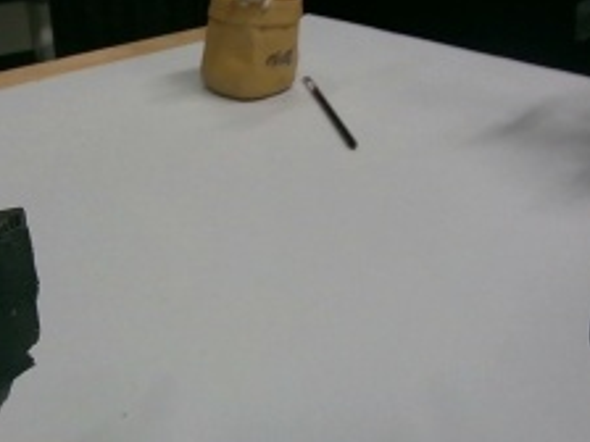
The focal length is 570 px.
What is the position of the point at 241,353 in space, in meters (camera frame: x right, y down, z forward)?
(-0.022, 0.053, 0.229)

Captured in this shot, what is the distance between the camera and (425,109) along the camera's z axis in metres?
0.49

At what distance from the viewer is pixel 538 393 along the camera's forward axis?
0.23 meters

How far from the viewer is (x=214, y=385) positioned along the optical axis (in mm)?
214

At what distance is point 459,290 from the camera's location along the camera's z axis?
279 millimetres

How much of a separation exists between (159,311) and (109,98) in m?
0.26

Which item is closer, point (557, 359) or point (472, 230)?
point (557, 359)

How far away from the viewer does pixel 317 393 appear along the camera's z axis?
21.6cm

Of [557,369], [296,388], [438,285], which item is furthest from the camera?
[438,285]

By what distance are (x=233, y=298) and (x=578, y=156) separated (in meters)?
0.30

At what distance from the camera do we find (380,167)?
38.8cm

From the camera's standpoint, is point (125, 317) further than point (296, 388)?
Yes

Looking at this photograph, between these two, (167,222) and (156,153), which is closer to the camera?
(167,222)

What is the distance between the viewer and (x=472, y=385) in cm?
22.7

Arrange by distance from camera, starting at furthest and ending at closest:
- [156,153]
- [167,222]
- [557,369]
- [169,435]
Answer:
[156,153]
[167,222]
[557,369]
[169,435]

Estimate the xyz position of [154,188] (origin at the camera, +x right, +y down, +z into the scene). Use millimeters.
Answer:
(-84, -20, 335)

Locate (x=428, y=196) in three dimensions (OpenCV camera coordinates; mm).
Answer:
(81, -16, 358)

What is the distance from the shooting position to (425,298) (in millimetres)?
271

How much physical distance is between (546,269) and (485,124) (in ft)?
0.66

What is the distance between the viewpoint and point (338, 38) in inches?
26.43

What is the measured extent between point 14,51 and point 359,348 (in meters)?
1.88

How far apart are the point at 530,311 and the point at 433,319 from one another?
48 millimetres

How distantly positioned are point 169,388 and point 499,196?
246 millimetres
